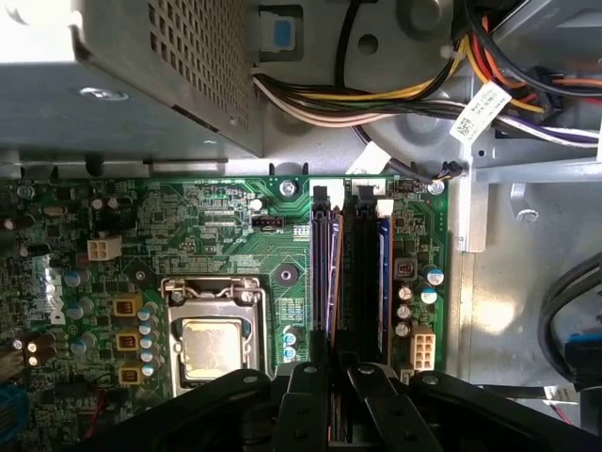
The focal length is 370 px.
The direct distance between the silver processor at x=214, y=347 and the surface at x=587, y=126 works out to 21.5 cm.
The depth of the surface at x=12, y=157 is 16.8 cm.
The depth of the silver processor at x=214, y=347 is 18.9 cm.
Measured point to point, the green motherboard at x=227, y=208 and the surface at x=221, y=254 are 2.3 cm apart.
